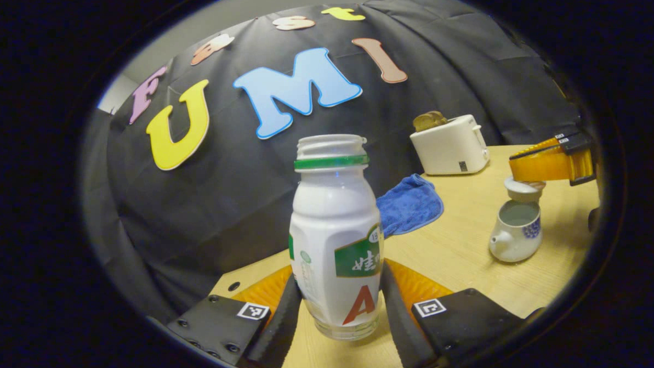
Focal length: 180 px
Which one is farther, camera-wise: the point at (429,68) or the point at (335,137)? Reply in plain English.
The more distant is the point at (429,68).
Please report the distance between the lens and the point at (404,235). Reply in plain English.
Roughly 0.317 m.
Is the point at (293,87) less than 0.9 m from the camera? Answer yes or no.
yes
the camera and the point at (400,186) more than 0.3 m apart? Answer yes or no.
yes
At what distance from the camera does the point at (268,66) appear? Reply in plain English.
0.477 m.
